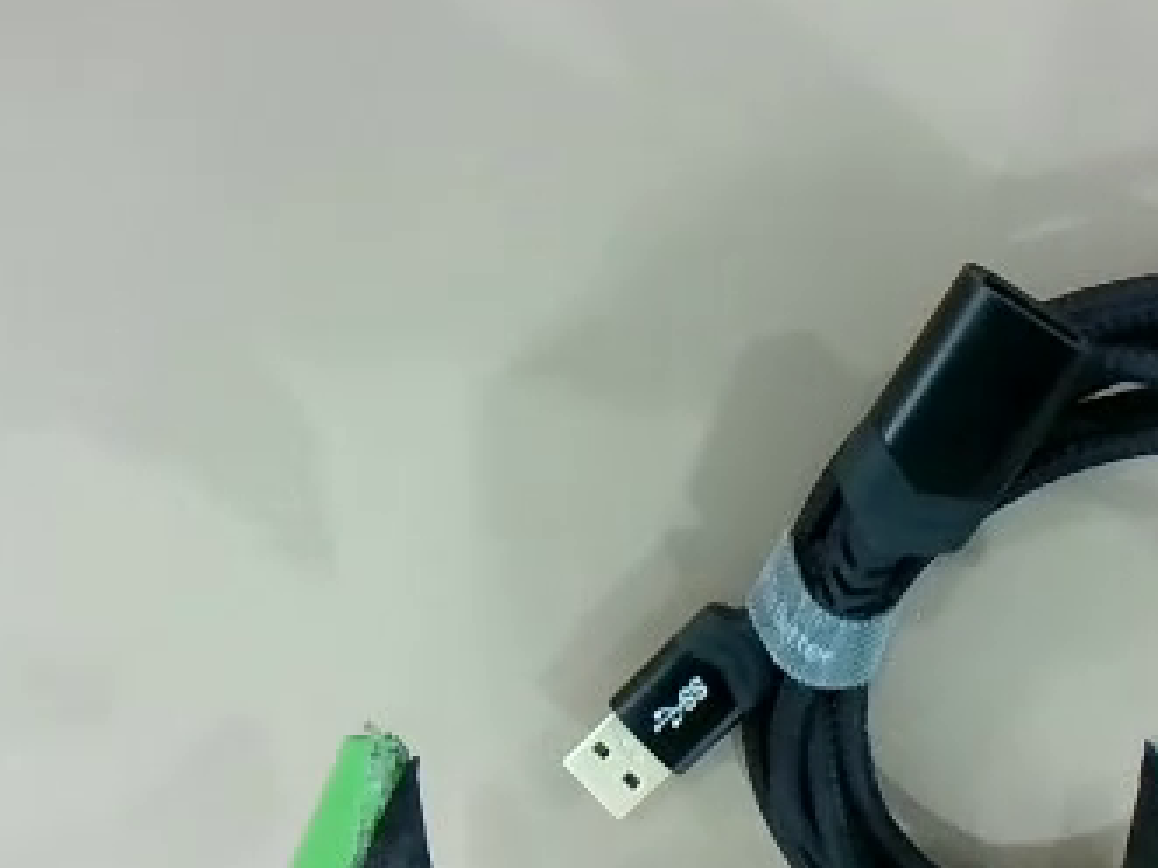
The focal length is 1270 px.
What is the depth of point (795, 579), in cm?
15.9
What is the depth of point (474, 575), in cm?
18.0
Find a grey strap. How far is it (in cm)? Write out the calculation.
Location: (834, 652)
Endpoints: (757, 586), (875, 666)
Apparent span = √((875 − 757)² + (666 − 586)²) = 143 px
Actual span ≈ 1.9 cm
Distance from the camera = focal length × actual span ÷ apparent span = 1270 × 1.9 ÷ 143 = 16.9 cm
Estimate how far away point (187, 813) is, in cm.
19.4
